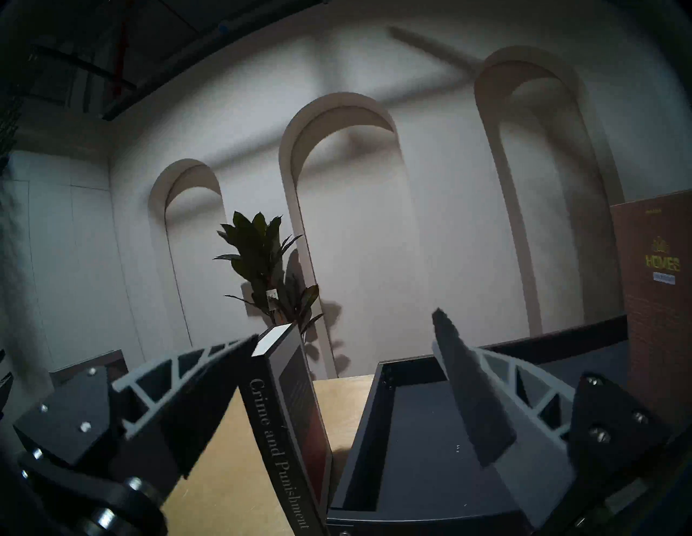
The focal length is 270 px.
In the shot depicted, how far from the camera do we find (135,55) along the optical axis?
2.790 meters

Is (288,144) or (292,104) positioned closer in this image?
(292,104)

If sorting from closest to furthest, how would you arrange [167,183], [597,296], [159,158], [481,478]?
[481,478], [597,296], [159,158], [167,183]

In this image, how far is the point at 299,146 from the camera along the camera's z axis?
188.5 centimetres

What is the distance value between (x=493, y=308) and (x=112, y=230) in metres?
3.052

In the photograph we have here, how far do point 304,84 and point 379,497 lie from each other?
2.068 metres

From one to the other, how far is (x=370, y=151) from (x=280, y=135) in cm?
61.9

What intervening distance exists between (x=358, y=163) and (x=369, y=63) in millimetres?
642

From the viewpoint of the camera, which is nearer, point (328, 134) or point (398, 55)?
point (398, 55)

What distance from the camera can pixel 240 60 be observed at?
1.748m

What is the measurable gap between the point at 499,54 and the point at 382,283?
169.0 cm

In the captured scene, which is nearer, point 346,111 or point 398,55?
point 398,55

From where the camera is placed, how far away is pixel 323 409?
2.083 ft

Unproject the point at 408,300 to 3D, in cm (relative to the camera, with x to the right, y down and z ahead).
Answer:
(44.4, 21.2, 176.6)

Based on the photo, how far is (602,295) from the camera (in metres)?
1.450

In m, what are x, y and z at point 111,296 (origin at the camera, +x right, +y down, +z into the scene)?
(-1.963, 0.224, 1.968)

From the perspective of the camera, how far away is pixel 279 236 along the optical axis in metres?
1.757

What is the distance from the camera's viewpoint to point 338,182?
183.3cm

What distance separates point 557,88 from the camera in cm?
142.0

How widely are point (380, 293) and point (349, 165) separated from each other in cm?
91.8

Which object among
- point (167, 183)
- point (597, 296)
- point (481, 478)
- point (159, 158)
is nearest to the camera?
point (481, 478)

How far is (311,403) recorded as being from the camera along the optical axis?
41.2 cm

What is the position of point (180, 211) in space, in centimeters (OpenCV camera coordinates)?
(-140.9, -50.2, 216.5)
